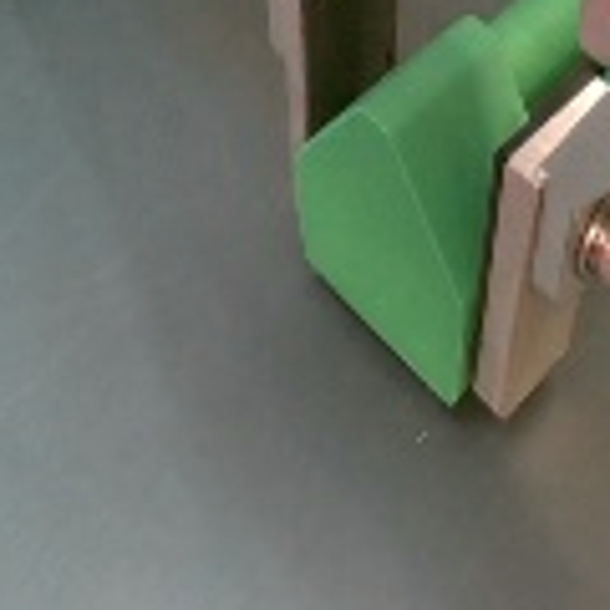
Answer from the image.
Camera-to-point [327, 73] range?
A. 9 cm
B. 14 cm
B.

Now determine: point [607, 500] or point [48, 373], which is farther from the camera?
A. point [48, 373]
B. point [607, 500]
A.

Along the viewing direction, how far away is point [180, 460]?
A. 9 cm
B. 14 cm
B.

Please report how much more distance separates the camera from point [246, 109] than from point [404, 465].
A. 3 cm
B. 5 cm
B.

